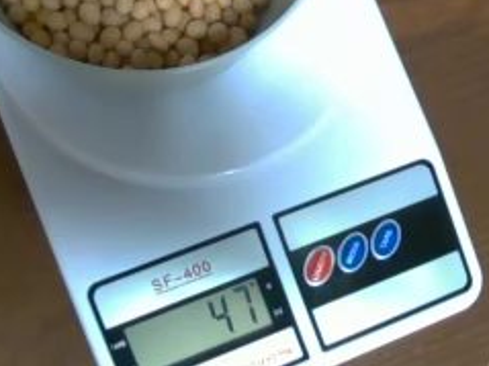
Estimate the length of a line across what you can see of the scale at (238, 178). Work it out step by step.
Real size: about 15.0 cm
Edge pixels: (27, 181), (390, 41)
Size in pixels = sqrt((390 - 27)^2 + (181 - 41)^2) = 389 px
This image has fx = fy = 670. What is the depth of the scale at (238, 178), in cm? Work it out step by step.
Depth = focal length * real size / size in pixels = 670 * 15.0 / 389 = 25.8 cm
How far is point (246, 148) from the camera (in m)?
0.235
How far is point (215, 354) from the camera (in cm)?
24.7
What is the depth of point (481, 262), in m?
0.284
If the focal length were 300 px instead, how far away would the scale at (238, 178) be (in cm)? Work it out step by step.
Depth = focal length * real size / size in pixels = 300 * 15.0 / 389 = 11.6 cm
